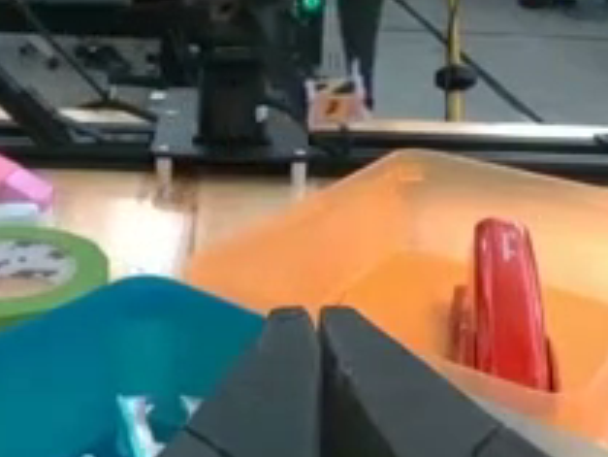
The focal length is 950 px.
1. Distance of the surface at (347, 295) from the lens?
A) 57.0cm
B) 39.4cm
C) 82.6cm
A
2. Distance of the surface at (315, 295) from the lens?
A) 55.6cm
B) 79.3cm
A
3. Distance of the surface at (1, 97) from the lens?
A) 128.6cm
B) 41.8cm
C) 73.3cm
C
4. Distance of the surface at (589, 318) from the lens?
A) 8.7cm
B) 55.5cm
C) 30.0cm
D) 16.2cm
B
5. Distance of the surface at (379, 298) from the lens?
A) 99.2cm
B) 301.5cm
C) 172.9cm
D) 56.9cm
D
